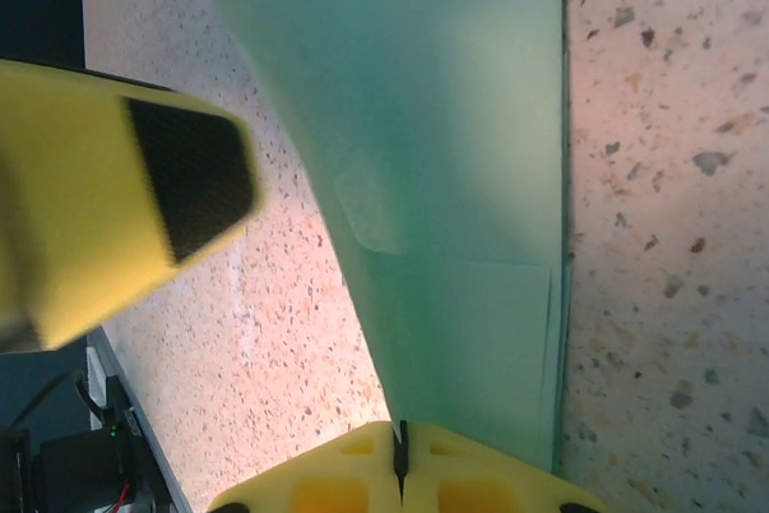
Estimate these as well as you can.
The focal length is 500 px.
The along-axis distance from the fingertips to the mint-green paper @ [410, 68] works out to 0.052 meters.
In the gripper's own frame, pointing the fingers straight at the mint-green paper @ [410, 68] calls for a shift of 0.002 meters right and 0.062 meters up.
